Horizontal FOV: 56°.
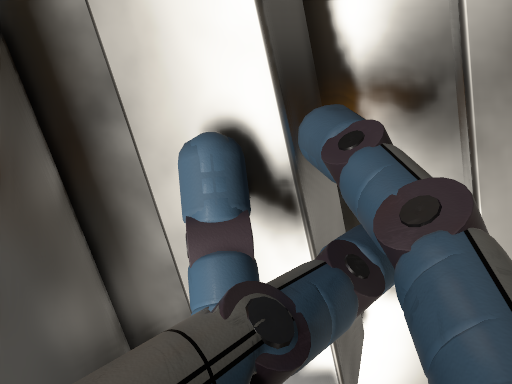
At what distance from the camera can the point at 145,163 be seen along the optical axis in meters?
0.15

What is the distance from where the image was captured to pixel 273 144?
5.27 inches

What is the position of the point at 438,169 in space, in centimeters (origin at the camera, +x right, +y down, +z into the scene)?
(6.6, -0.8, 17.4)

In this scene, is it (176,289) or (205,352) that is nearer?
(205,352)

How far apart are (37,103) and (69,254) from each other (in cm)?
6.9

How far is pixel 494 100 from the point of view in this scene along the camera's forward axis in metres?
0.12

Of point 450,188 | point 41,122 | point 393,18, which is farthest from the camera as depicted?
point 41,122

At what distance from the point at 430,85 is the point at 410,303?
0.11 meters

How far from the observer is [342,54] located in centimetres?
16.7

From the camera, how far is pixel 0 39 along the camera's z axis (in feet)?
0.65

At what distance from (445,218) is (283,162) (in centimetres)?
6.2

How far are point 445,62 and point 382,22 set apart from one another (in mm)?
25

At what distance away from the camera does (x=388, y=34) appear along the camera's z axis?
0.16 metres

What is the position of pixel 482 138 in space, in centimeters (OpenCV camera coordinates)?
(6.0, -1.4, 12.7)

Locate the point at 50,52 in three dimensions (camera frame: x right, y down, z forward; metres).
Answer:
(-0.085, -0.058, 0.200)

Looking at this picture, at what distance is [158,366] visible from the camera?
6.6 cm

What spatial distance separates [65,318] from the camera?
216mm

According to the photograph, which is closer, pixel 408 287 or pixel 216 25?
pixel 408 287

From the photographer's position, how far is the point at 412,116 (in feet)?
0.55

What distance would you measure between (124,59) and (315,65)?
68 millimetres

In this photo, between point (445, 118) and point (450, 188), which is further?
point (445, 118)

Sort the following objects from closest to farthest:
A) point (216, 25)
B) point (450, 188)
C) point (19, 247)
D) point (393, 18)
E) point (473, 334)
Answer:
1. point (473, 334)
2. point (450, 188)
3. point (216, 25)
4. point (393, 18)
5. point (19, 247)

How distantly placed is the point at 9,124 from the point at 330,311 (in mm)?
163
